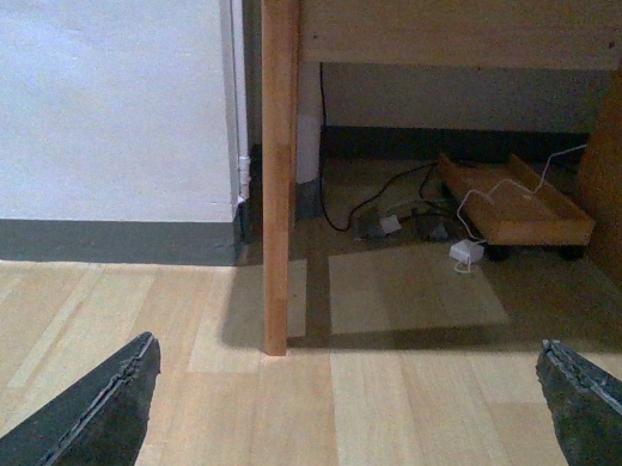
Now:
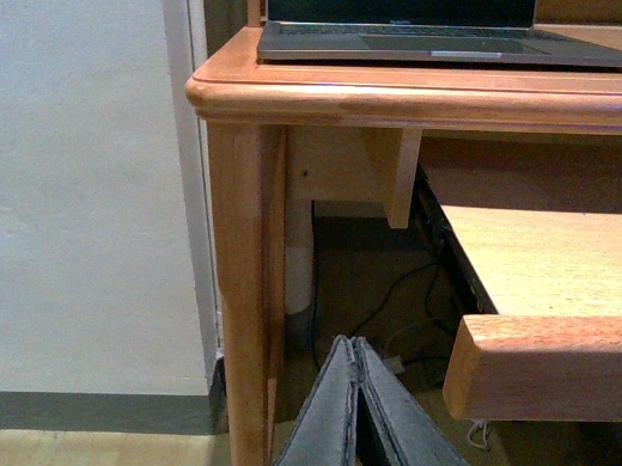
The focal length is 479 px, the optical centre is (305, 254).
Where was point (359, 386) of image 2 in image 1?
on the gripper
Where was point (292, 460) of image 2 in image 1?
on the gripper
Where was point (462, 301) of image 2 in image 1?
moved
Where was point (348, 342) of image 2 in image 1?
on the gripper
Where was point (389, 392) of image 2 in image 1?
on the gripper
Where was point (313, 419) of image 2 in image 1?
on the gripper
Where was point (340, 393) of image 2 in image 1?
on the gripper
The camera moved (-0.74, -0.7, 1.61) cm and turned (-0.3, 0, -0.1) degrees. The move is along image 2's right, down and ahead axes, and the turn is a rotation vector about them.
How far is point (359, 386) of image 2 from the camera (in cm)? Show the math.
Same point in image 1: it moves with the camera, so can't triangulate
Depth ~ 8.2 cm
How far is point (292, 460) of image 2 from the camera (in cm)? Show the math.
Same point in image 1: it moves with the camera, so can't triangulate
Depth ~ 6.6 cm
